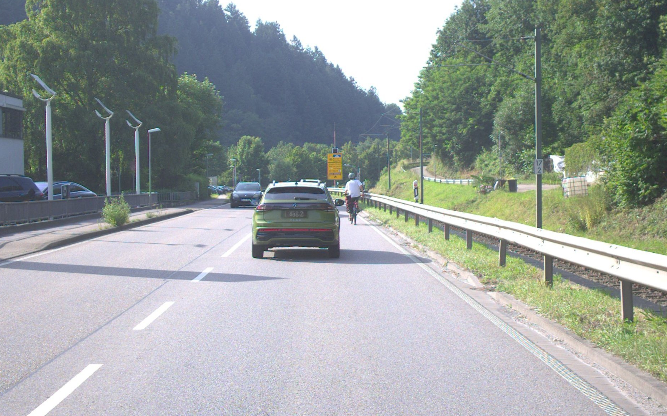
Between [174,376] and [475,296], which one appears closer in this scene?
[174,376]

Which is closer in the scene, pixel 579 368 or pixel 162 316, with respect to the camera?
pixel 579 368

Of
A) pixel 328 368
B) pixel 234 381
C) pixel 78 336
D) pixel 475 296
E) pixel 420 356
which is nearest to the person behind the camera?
pixel 234 381

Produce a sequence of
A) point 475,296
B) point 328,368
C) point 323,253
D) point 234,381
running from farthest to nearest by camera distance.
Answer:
point 323,253, point 475,296, point 328,368, point 234,381

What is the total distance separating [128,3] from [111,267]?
5602 cm

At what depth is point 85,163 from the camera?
7558cm

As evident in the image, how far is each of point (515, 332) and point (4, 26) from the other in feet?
230

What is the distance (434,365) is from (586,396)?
1.72m

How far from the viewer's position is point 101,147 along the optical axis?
244ft

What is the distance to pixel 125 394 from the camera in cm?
877

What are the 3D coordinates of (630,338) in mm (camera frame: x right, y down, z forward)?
(2490, 1092, 10296)

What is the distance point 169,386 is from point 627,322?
4.92 m

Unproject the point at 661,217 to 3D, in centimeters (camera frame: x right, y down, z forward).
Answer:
(1119, 32, 4183)

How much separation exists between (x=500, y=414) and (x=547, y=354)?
2.81 m

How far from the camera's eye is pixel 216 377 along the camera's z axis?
9.57m

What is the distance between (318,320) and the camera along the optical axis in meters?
13.3

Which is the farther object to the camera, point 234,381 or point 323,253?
point 323,253

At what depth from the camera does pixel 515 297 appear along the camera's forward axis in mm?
15118

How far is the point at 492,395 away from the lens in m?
8.65

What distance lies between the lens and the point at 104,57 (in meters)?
73.0

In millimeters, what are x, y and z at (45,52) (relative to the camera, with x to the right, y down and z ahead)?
(-17607, -9497, 74995)

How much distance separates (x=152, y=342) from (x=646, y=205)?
36.2 meters

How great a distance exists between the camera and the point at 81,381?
9.25 metres
